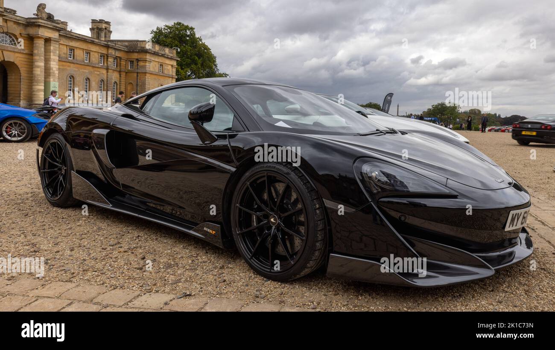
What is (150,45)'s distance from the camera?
66812 millimetres

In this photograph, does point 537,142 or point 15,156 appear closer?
point 15,156

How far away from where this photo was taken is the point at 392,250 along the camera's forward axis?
2.28 meters

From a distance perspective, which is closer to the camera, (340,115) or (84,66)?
(340,115)

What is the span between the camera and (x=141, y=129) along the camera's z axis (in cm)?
358

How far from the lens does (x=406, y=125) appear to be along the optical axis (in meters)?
7.28

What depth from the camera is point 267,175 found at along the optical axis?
267cm

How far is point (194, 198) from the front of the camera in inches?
123

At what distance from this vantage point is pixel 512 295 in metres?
2.53

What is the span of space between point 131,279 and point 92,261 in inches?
19.7

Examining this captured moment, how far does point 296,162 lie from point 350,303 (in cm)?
86

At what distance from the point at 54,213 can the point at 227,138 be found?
2469 mm

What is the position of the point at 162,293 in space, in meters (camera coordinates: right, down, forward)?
(-0.68, 0.70, 2.55)

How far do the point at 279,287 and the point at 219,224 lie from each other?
25.1 inches

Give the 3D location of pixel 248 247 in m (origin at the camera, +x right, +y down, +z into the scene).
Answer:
(-0.19, 0.48, 2.86)

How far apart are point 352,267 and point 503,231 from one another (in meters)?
0.89

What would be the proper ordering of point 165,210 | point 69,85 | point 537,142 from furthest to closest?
point 69,85 → point 537,142 → point 165,210

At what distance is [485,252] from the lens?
2.41 metres

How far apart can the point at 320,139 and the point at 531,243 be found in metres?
1.65

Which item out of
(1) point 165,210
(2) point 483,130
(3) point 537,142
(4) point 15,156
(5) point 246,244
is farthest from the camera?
(2) point 483,130

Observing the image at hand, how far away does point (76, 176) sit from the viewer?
13.9 feet

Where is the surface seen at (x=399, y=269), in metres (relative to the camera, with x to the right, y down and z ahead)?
(0.64, 0.50, 2.28)
